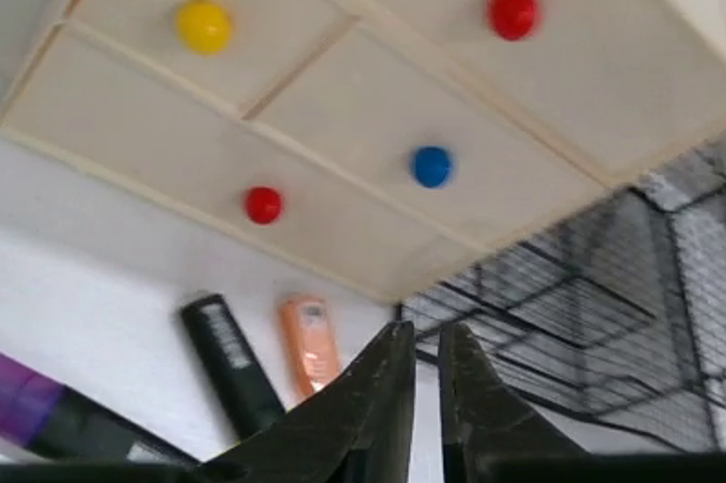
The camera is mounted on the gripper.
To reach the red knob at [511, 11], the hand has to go right.
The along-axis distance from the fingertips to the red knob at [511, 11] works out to 138 mm.
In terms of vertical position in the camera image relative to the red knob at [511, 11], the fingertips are further down.
